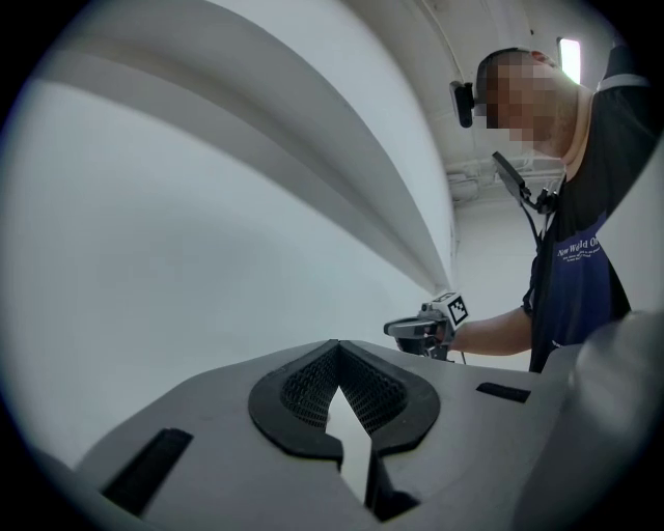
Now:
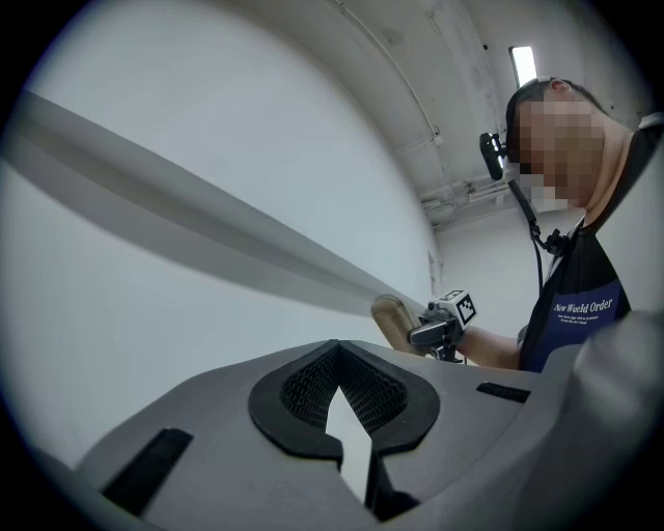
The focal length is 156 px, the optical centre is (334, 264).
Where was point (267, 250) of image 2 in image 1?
[322, 167]
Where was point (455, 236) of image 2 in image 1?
[475, 215]
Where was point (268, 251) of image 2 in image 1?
[323, 169]
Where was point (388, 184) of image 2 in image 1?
[426, 142]
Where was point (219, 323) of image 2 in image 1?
[264, 237]
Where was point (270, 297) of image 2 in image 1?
[323, 220]
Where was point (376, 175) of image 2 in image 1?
[418, 129]
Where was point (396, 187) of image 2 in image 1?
[431, 149]
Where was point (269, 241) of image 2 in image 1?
[327, 156]
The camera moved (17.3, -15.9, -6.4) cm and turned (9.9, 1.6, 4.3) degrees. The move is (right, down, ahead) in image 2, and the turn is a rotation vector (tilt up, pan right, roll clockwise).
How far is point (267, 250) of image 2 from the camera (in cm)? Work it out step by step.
Match in image 1: (322, 167)
Lens distortion: too large to triangulate
Estimated depth ≈ 53.2 cm
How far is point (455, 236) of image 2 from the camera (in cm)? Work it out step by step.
Match in image 1: (475, 215)
Lens distortion: too large to triangulate
Estimated depth ≈ 248.0 cm
